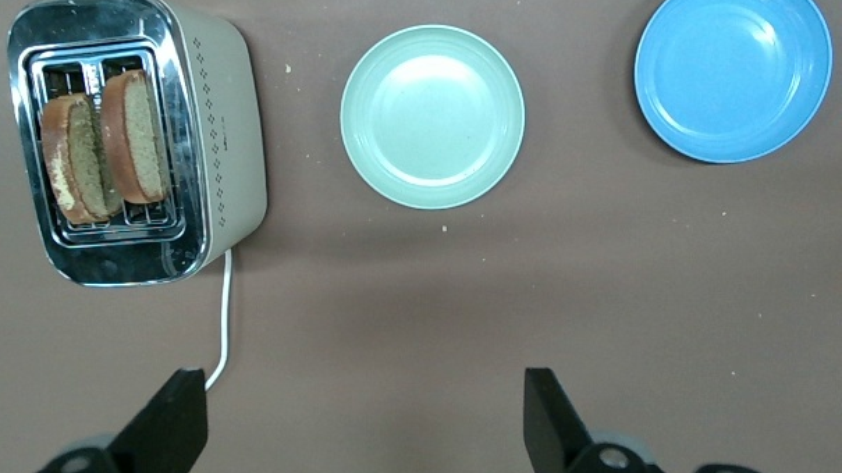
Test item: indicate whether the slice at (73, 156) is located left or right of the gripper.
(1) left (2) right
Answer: (1)
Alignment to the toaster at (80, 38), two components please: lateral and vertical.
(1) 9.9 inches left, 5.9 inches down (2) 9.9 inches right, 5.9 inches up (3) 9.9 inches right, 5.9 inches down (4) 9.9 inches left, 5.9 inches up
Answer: (4)
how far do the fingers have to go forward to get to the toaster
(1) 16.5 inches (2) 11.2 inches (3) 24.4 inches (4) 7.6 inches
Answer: (2)
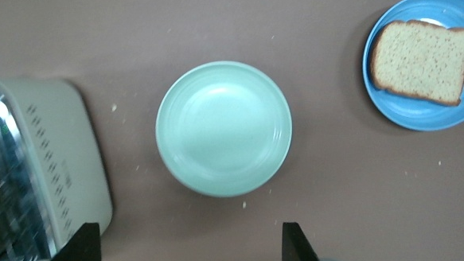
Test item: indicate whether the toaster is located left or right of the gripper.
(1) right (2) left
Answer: (2)
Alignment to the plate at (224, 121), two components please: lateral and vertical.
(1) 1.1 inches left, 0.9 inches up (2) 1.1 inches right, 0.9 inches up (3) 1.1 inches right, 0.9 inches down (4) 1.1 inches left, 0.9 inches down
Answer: (2)
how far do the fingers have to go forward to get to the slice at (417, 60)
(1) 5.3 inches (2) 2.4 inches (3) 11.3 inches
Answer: (3)
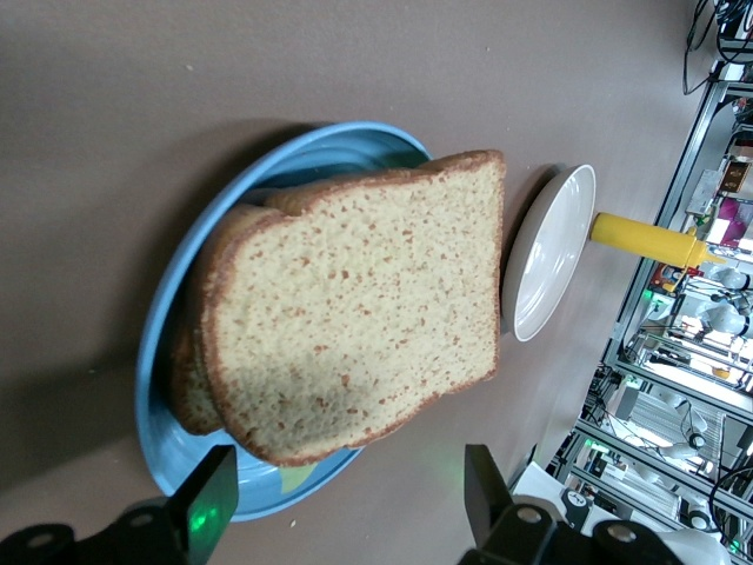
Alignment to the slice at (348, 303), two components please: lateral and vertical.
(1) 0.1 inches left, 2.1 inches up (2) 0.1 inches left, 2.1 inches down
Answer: (1)
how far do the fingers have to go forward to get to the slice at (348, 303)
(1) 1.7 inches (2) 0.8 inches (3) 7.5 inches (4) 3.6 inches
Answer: (2)
